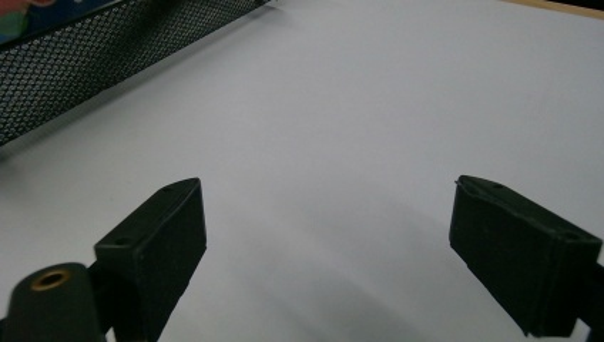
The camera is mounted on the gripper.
how far away is the spot at pixel (359,138) from the spot at pixel (324,128)
[cm]
2.5 centimetres
Is the spot at pixel (324,128) farther from the camera than the spot at pixel (577,14)? Reply YES or NO.
NO
Please identify which of the spot at pixel (158,207) and the spot at pixel (144,123) is nearest the camera.
The spot at pixel (158,207)
